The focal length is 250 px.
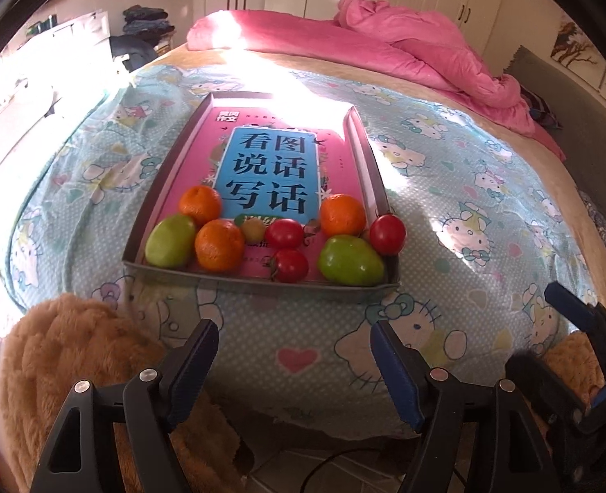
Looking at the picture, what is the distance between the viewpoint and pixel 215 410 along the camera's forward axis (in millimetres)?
158

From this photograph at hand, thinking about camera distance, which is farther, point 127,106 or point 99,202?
point 127,106

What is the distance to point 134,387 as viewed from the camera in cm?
5.8

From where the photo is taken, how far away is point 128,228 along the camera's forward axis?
0.672 feet

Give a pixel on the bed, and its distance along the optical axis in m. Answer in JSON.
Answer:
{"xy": [465, 205], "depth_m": 0.312}

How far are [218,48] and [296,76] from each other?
1.319ft

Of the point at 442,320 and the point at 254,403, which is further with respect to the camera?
the point at 442,320

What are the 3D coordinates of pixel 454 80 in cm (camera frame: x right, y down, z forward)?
(48.8, -53.9, 57.4)

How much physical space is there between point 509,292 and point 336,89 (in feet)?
1.609

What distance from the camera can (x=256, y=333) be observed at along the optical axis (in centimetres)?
18.7

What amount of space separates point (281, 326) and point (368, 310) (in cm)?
7.6

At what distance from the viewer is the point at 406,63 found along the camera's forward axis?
61.4cm

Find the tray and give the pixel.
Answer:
(256, 277)

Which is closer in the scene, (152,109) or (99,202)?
(99,202)

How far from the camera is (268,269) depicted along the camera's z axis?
20.8cm

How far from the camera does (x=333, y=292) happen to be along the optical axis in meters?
0.185

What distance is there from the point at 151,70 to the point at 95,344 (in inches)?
23.51

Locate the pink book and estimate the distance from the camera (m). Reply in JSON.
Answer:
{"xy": [267, 173], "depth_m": 0.267}

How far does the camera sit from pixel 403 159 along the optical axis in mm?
345

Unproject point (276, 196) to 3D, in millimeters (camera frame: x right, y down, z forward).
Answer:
(-26, -50, 250)
